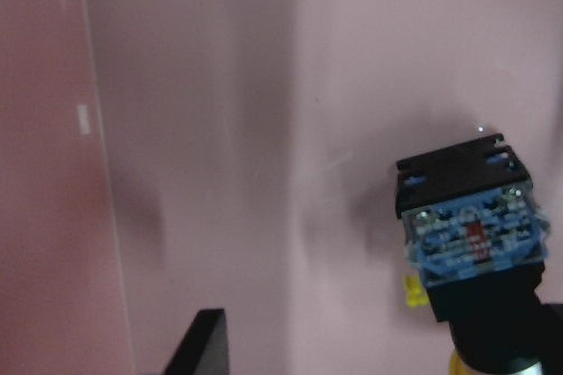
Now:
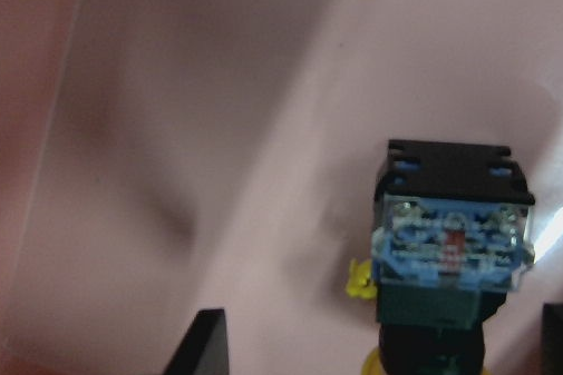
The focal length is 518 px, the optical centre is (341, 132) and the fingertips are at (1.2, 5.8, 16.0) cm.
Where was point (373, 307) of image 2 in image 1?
[431, 309]
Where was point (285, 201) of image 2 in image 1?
[330, 244]
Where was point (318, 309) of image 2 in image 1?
[396, 329]
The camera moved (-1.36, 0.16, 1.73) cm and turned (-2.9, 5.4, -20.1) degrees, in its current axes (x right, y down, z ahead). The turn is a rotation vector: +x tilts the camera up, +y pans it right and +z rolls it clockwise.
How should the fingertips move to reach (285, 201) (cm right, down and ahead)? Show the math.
Same point in image 1: (330, 244)
Lens distortion: small
With the camera's turn undone = (330, 244) rotated by (2.9, -5.4, 20.1) degrees = (249, 199)
Parallax in x = 249 - 285 = -36 px
Pixels from centre = 249 - 341 = -92 px
Depth = (focal length × move right - pixels from centre × move ahead) / parallax = (518 × (-1.36) - (-92) × 1.73) / (-36) = (-704.48 - (-159.16)) / (-36) = -545.32 / (-36) = 15.1 cm
Right of the camera = (x - centre x) × depth / focal length = (285 - 341) × 15.1 / 518 = -1.6 cm
Down from the camera = (y - centre y) × depth / focal length = (201 - 132) × 15.1 / 518 = 2.0 cm
From the fingertips = (right, down, depth) - fingertips = (-1.6, 2.0, 15.1) - (1.2, 5.8, 16.0) = (-2.8, -3.8, -0.9) cm
If I closed now, would that point be between the fingertips? no
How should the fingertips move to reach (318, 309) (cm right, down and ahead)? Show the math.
Same point in image 1: (396, 329)
Lens distortion: small
With the camera's turn undone = (396, 329) rotated by (2.9, -5.4, 20.1) degrees = (282, 298)
Parallax in x = 282 - 318 = -36 px
Pixels from centre = 282 - 341 = -59 px
Depth = (focal length × move right - pixels from centre × move ahead) / parallax = (518 × (-1.36) - (-59) × 1.73) / (-36) = (-704.48 - (-102.07)) / (-36) = -602.41 / (-36) = 16.7 cm
Right of the camera = (x - centre x) × depth / focal length = (318 - 341) × 16.7 / 518 = -0.7 cm
Down from the camera = (y - centre y) × depth / focal length = (309 - 132) × 16.7 / 518 = 5.7 cm
From the fingertips = (right, down, depth) - fingertips = (-0.7, 5.7, 16.7) - (1.2, 5.8, 16.0) = (-1.9, -0.1, 0.7) cm
If I closed now, would that point be between the fingertips? maybe
